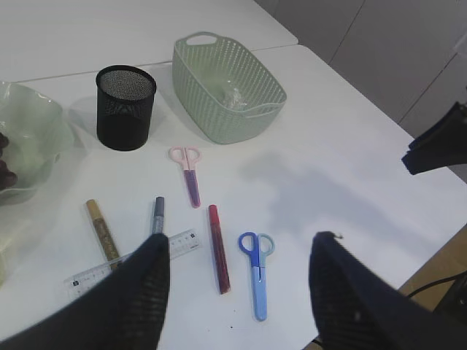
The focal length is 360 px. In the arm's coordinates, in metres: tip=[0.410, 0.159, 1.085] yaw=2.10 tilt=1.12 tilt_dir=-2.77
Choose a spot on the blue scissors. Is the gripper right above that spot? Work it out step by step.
Blue scissors: at (256, 273)
Spot straight below the gripper: below the image
Offset right in the image ≈ 0.129 m
Offset up in the image ≈ 0.154 m
Image right, in the arm's axes = (cos(yaw), sin(yaw)) = (cos(2.10), sin(2.10)) = (-0.505, 0.863)
Image up, in the arm's axes = (-sin(yaw), cos(yaw)) = (-0.863, -0.505)
Move = offset right * image right + offset up * image up = 0.129 * (-0.505, 0.863) + 0.154 * (-0.863, -0.505) = (-0.198, 0.034) m
Goal = tip + move = (0.410, 0.159) + (-0.198, 0.034) = (0.212, 0.193) m
Length of the move = sqrt((-0.198)^2 + 0.034^2) = 0.201 m
Lined up (within 0.02 m)? 0.201 >= 0.02, so no
